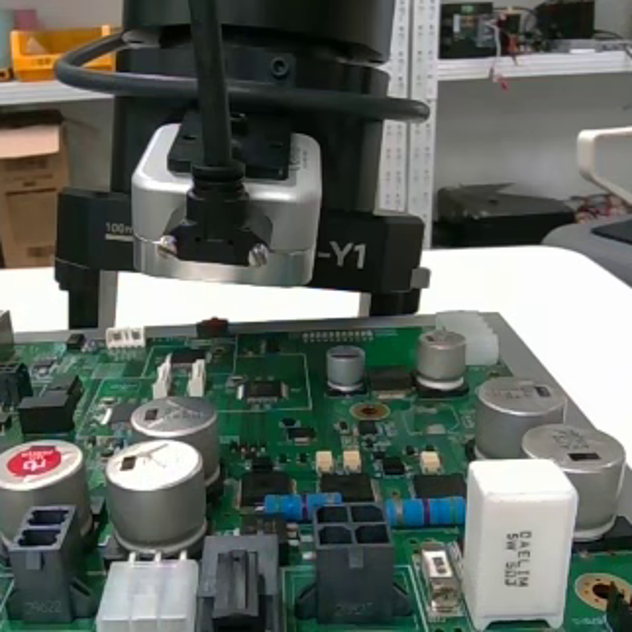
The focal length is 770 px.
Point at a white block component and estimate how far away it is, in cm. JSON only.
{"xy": [519, 511], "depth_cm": 11.4}
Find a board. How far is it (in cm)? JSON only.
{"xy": [383, 464], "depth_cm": 17.4}
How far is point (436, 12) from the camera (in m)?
2.218
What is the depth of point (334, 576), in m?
0.121
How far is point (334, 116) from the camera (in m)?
0.219
